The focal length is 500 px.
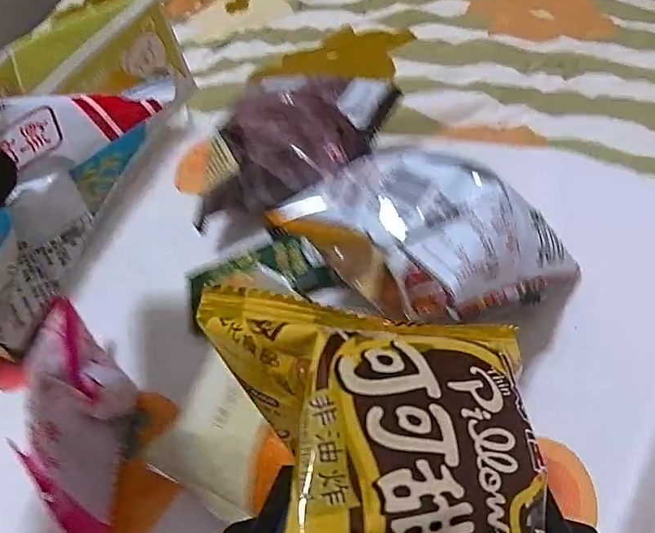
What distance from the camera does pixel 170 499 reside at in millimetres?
214

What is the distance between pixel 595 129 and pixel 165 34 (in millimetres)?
510

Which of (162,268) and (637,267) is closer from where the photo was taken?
(637,267)

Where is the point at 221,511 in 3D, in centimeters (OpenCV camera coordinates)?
(-4.6, 9.5, 18.0)

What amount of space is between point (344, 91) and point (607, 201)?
6.66 inches

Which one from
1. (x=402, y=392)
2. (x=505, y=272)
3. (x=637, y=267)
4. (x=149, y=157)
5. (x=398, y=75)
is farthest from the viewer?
(x=398, y=75)

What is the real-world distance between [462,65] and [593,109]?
8.66 inches

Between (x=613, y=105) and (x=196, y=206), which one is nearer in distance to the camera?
(x=196, y=206)

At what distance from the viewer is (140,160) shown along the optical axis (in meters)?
0.407

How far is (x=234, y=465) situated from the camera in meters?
0.173

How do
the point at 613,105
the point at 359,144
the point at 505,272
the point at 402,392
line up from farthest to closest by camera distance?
1. the point at 613,105
2. the point at 359,144
3. the point at 505,272
4. the point at 402,392

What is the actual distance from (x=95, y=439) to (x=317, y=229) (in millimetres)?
148

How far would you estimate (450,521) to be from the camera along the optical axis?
0.228ft

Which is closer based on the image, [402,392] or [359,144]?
[402,392]

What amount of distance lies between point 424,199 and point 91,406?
7.12 inches

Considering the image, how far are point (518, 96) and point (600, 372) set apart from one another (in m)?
0.551

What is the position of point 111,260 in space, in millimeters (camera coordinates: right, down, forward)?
(-156, -9, 337)

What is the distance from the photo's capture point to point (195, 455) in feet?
0.600

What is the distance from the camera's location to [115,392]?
224mm

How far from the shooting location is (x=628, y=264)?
0.752 feet

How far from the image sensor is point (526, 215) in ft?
0.637

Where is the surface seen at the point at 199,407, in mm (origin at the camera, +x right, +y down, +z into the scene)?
(-52, 54, 188)

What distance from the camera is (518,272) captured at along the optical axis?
18.5 cm
